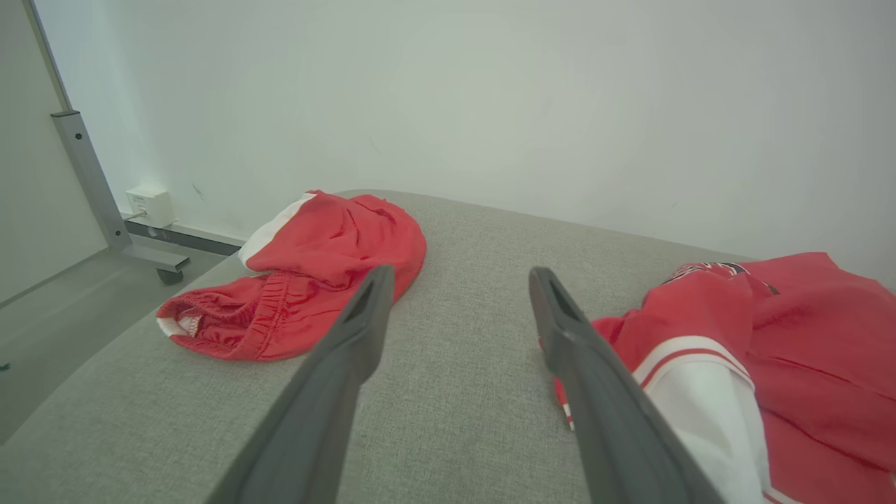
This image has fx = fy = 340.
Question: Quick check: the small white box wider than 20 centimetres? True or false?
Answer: False

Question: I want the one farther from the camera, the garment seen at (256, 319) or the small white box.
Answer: The small white box

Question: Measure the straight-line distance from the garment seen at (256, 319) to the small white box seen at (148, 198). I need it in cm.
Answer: Approx. 84.5 centimetres

